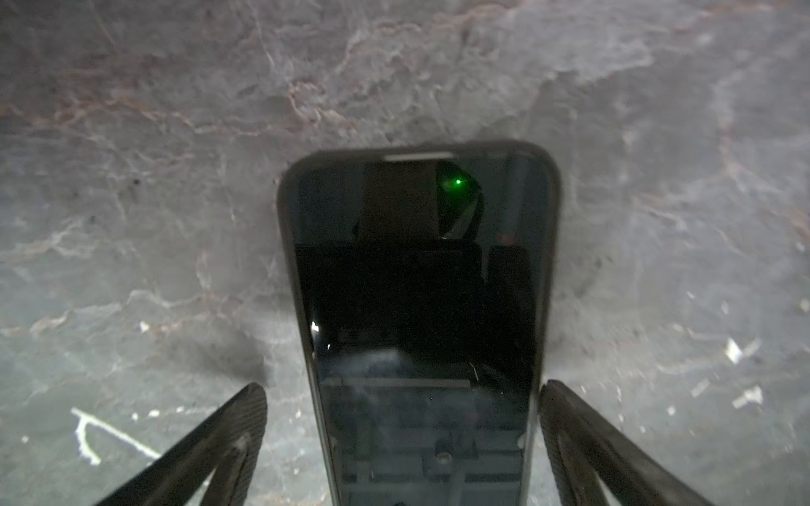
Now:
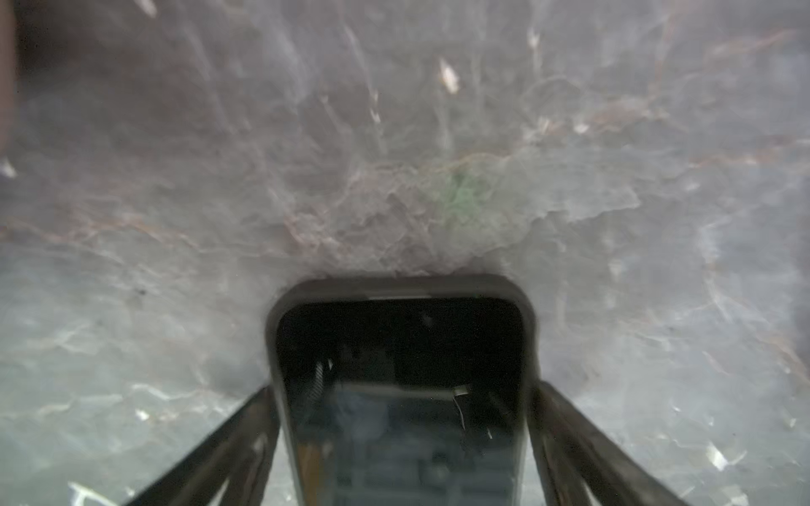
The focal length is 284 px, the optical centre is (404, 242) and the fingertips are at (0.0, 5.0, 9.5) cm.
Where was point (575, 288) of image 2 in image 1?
[587, 161]
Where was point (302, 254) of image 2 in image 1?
[303, 130]
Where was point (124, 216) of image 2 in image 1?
[113, 92]
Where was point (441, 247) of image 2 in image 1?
[447, 118]
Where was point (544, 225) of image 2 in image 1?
[554, 88]
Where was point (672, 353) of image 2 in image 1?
[686, 232]
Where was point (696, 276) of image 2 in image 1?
[710, 143]
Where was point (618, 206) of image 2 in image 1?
[629, 64]
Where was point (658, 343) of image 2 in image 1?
[672, 221]
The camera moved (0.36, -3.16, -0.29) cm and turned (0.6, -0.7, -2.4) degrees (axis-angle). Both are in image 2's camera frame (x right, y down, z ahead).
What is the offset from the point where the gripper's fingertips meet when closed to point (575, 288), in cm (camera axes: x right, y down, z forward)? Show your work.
Same point in image 1: (587, 161)
Lens distortion: small
With the camera's turn undone = (587, 161) rotated by (-0.6, 0.7, 2.4) degrees = (595, 171)
Shift in y = 171 − 288 = -117 px
Pixels from centre = 171 − 242 = -71 px
Depth = (focal length × move down − pixels from centre × move ahead) / shift = (284 × (-3.16) − (-71) × (-0.29)) / (-117) = (-897.44 − 20.59) / (-117) = -918.03 / (-117) = 7.8 cm
Right of the camera = (x − centre x) × depth / focal length = (575 − 404) × 7.8 / 284 = 4.7 cm
Down from the camera = (y − centre y) × depth / focal length = (288 − 242) × 7.8 / 284 = 1.3 cm
From the fingertips = (right, down, depth) − fingertips = (4.7, 1.3, 7.8) − (0.0, 5.0, 9.5) = (4.7, -3.7, -1.7) cm
Would the fingertips close on that exact spot? no
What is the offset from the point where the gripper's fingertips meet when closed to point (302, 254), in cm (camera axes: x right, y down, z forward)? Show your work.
Same point in image 1: (303, 130)
Lens distortion: small
With the camera's turn undone = (303, 130) rotated by (-0.6, 0.7, 2.4) degrees = (312, 130)
Shift in y = 130 − 254 = -124 px
Pixels from centre = 130 − 242 = -112 px
Depth = (focal length × move down − pixels from centre × move ahead) / shift = (284 × (-3.16) − (-112) × (-0.29)) / (-124) = (-897.44 − 32.48) / (-124) = -929.92 / (-124) = 7.5 cm
Right of the camera = (x − centre x) × depth / focal length = (302 − 404) × 7.5 / 284 = -2.7 cm
Down from the camera = (y − centre y) × depth / focal length = (254 − 242) × 7.5 / 284 = 0.3 cm
From the fingertips = (right, down, depth) − fingertips = (-2.7, 0.3, 7.5) − (0.0, 5.0, 9.5) = (-2.7, -4.7, -2.0) cm
Would the fingertips close on that exact spot? no
